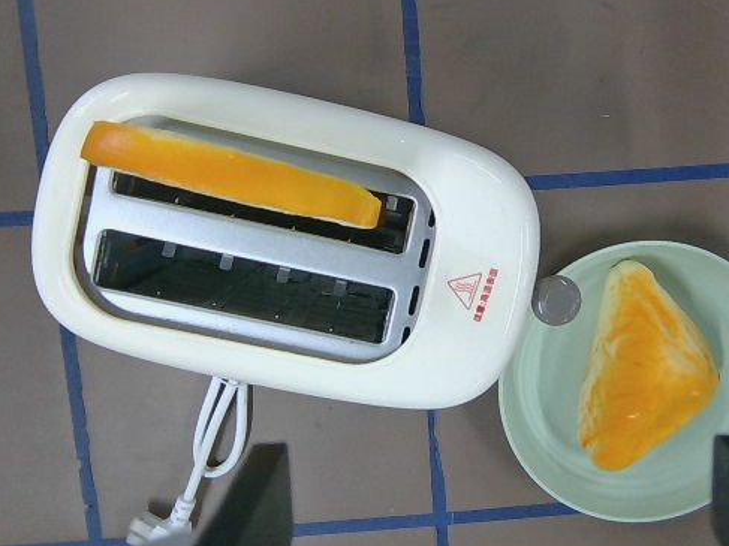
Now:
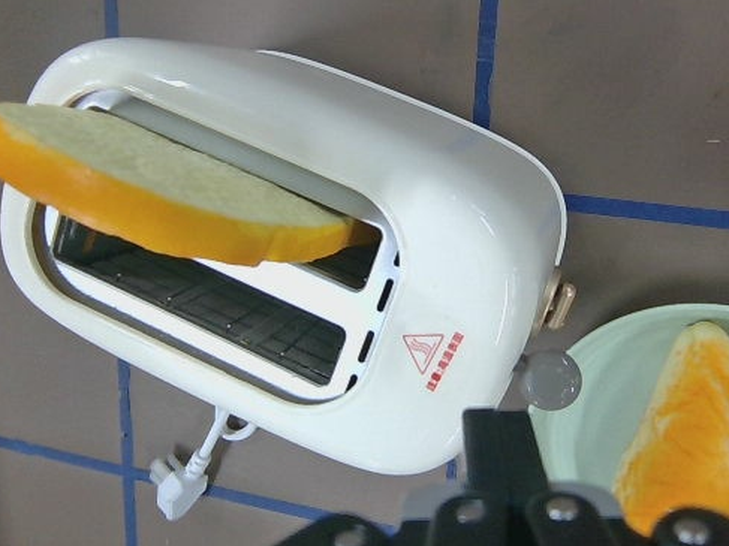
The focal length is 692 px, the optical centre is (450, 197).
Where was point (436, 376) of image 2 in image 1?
[480, 308]
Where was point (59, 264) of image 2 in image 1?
[101, 290]
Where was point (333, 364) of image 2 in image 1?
[382, 324]
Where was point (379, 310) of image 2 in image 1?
[421, 266]
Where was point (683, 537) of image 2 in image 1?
on the gripper
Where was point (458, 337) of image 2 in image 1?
[494, 272]
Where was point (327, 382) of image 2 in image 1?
[382, 339]
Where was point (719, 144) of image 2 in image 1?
[610, 118]
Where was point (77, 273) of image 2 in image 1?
[120, 295]
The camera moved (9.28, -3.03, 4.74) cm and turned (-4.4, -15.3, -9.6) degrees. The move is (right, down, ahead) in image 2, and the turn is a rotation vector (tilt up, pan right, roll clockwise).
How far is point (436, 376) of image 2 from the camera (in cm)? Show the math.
Match in image 1: (480, 308)
Lens distortion: small
With the camera's turn undone = (480, 308) rotated by (4.4, 15.3, 9.6) degrees = (654, 277)
Shift in x = 654 - 436 = 218 px
Pixels from centre = 654 - 450 = 204 px
Depth = (focal length × move right - pixels from centre × move ahead) / shift = (692 × 9.28 - 204 × 4.74) / 218 = (6421.76 - 966.96) / 218 = 5454.8 / 218 = 25.0 cm
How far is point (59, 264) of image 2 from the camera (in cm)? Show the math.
Match in image 1: (101, 290)
Lens distortion: small
With the camera's turn undone = (101, 290) rotated by (4.4, 15.3, 9.6) degrees = (305, 191)
Shift in x = 305 - 59 = 246 px
Pixels from centre = 305 - 450 = -145 px
Depth = (focal length × move right - pixels from centre × move ahead) / shift = (692 × 9.28 - (-145) × 4.74) / 246 = (6421.76 - (-687.3)) / 246 = 7109.06 / 246 = 28.9 cm
